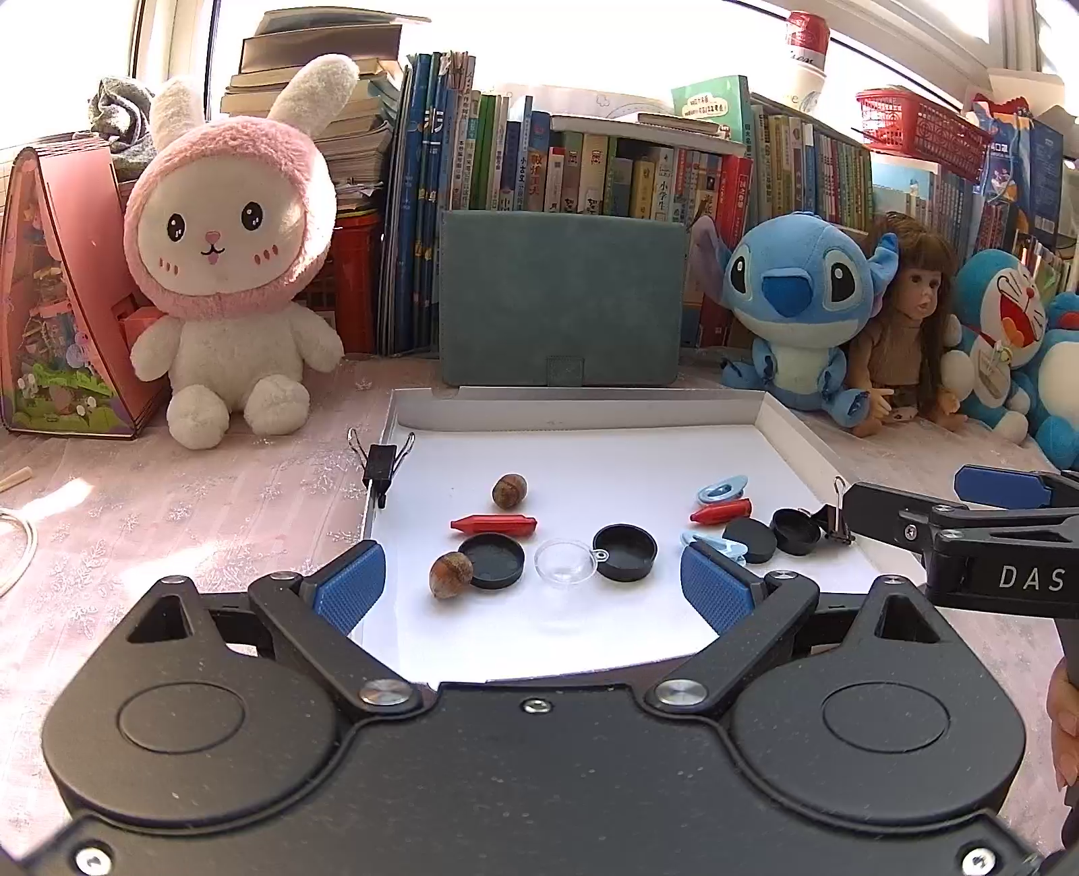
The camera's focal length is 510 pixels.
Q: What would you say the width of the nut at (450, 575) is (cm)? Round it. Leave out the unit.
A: 2
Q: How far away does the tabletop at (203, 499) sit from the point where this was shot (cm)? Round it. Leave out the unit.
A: 26
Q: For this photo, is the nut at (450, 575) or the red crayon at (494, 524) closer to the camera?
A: nut
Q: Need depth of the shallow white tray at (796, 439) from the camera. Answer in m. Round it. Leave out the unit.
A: 0.35
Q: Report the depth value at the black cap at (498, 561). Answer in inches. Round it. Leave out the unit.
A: 10
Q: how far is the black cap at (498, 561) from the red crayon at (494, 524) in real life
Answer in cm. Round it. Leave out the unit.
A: 2
